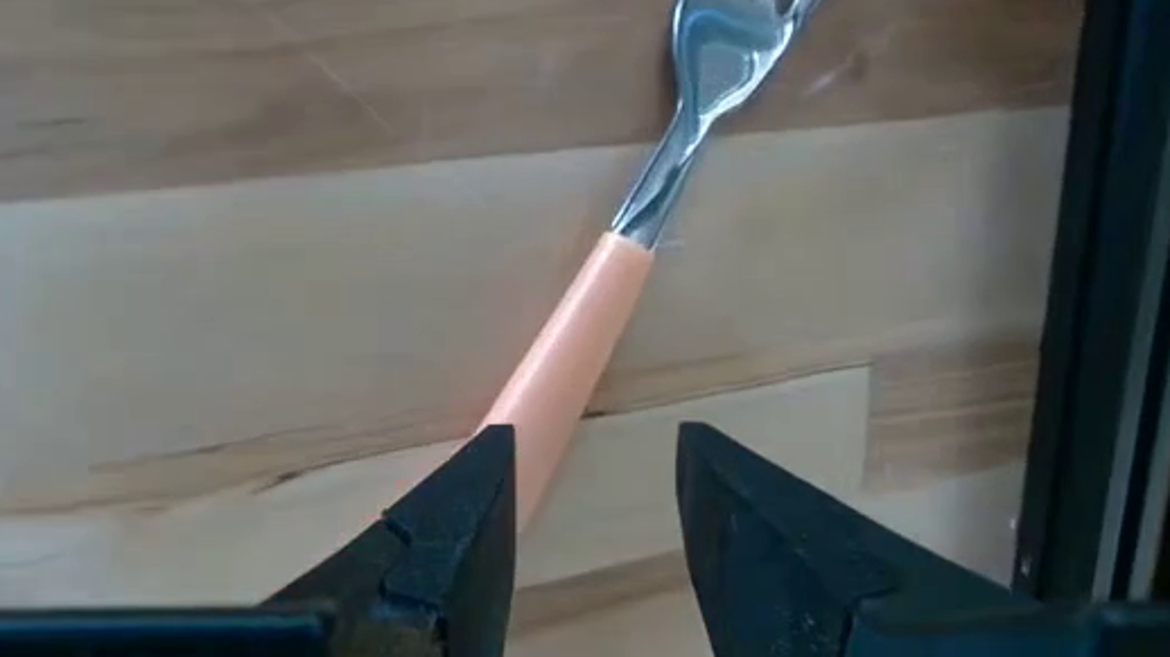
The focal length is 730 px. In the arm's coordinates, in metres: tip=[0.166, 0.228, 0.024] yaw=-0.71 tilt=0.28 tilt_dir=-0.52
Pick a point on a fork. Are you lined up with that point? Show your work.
Fork: at (563, 362)
Going straight down, the gripper lands at: (529, 360)
Offset right in the picture ~ 0.006 m
Offset up in the picture ~ -0.001 m
Picture right, in the arm's axes = (cos(yaw), sin(yaw)) = (cos(-0.71), sin(-0.71)) = (0.758, -0.652)
Picture up, in the arm's axes = (-sin(yaw), cos(yaw)) = (0.652, 0.758)
Move = offset right * picture right + offset up * picture up = 0.006 * (0.758, -0.652) + (-0.001) * (0.652, 0.758) = (0.004, -0.005) m
Target = tip + move = (0.166, 0.228) + (0.004, -0.005) = (0.170, 0.223) m
Length of the move = sqrt(0.004**2 + (-0.005)**2) = 0.006 m
Lined up (within 0.02 m)? 0.006 < 0.02, so yes
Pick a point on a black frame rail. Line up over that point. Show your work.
Black frame rail: at (1132, 258)
Going straight down, the gripper lands at: (529, 360)
Offset right in the picture ~ 0.142 m
Offset up in the picture ~ 0.015 m
Picture right, in the arm's axes = (cos(yaw), sin(yaw)) = (cos(-0.71), sin(-0.71)) = (0.758, -0.652)
Picture up, in the arm's axes = (-sin(yaw), cos(yaw)) = (0.652, 0.758)
Move = offset right * picture right + offset up * picture up = 0.142 * (0.758, -0.652) + 0.015 * (0.652, 0.758) = (0.117, -0.081) m
Target = tip + move = (0.166, 0.228) + (0.117, -0.081) = (0.283, 0.147) m
Length of the move = sqrt(0.117**2 + (-0.081)**2) = 0.142 m
Lined up before the move (within 0.02 m)? 0.142 >= 0.02, so no
